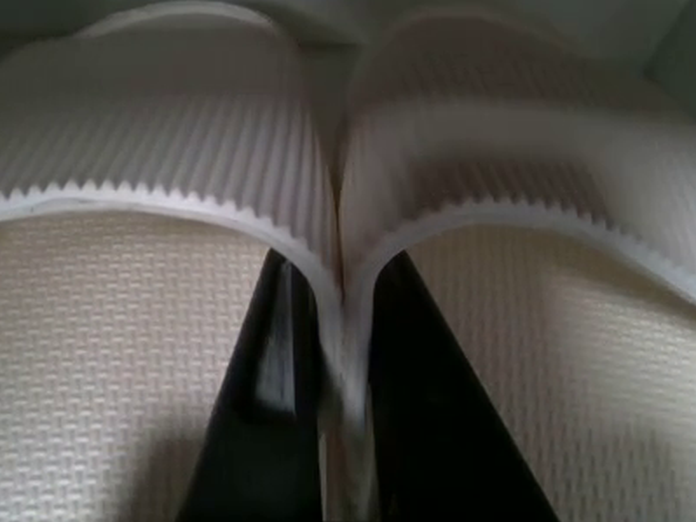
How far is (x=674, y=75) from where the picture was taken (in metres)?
0.212

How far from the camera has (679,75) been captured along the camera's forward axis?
0.687 ft

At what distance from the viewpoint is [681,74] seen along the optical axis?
208mm

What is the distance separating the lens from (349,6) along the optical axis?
0.208 metres

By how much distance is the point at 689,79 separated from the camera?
0.205m
